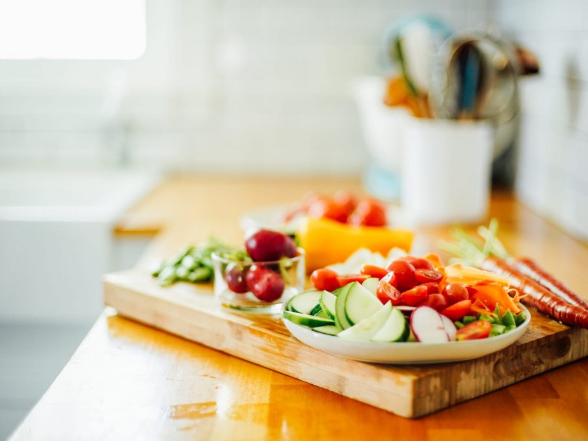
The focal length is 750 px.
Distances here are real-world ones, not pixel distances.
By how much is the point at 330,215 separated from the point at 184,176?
114cm

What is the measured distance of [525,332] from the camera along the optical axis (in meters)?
0.94

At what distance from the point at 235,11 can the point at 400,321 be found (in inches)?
70.6

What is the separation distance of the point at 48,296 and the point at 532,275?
121 cm

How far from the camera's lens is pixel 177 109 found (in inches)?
96.6

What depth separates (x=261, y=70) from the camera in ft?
8.01

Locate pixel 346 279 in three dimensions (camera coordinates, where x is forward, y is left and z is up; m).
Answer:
(0.96, -0.07, -0.08)

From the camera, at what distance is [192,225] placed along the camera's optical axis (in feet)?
5.82

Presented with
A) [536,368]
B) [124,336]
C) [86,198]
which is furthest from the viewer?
[86,198]

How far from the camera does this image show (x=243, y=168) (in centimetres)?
249

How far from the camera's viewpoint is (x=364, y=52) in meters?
2.45

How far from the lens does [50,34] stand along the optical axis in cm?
243

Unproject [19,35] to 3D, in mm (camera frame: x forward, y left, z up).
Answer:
(2425, 887, 597)

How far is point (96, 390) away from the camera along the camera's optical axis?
887mm

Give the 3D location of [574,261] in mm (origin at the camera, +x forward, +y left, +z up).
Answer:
(1464, -550, -80)

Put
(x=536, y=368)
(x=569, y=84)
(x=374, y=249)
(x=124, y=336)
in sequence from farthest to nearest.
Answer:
(x=569, y=84) → (x=374, y=249) → (x=124, y=336) → (x=536, y=368)

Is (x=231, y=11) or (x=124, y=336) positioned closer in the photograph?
(x=124, y=336)

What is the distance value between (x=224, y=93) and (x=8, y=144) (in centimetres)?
71

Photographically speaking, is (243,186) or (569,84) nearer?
(569,84)

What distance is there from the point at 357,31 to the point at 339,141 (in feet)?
1.19

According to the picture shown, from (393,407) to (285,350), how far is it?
17 cm

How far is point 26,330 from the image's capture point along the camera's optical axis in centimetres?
188
